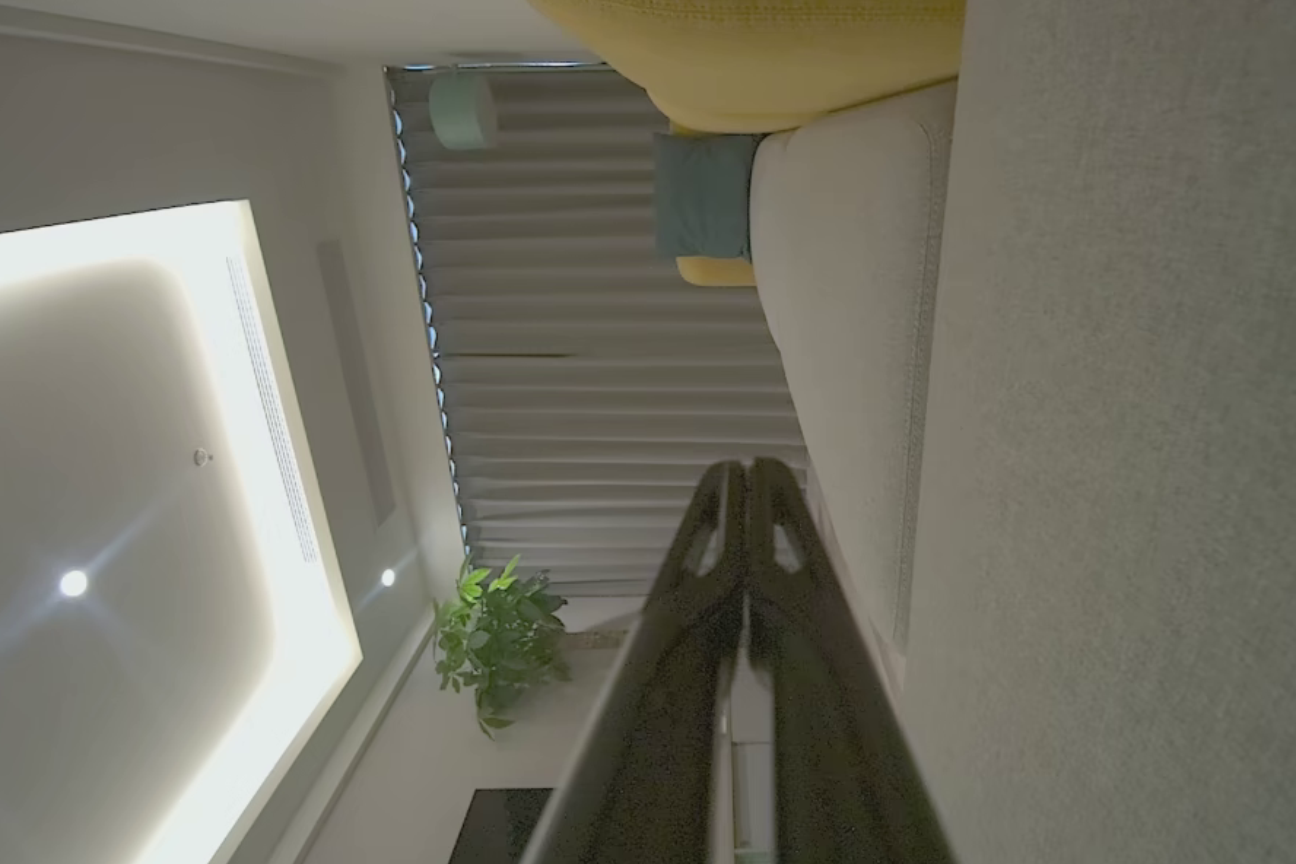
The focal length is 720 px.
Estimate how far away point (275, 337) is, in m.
3.02
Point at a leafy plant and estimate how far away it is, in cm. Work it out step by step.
Position in the image: (498, 638)
Opposite edges: (437, 650), (559, 642)
Span in the image = √((559 − 437)² + (650 − 642)²) = 122 px
Real span ≈ 59.8 cm
Distance from the camera = focal length × real span / span in the image = 720 × 59.8 / 122 = 352.9 cm
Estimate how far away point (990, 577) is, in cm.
30.8
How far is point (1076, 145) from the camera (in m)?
0.23
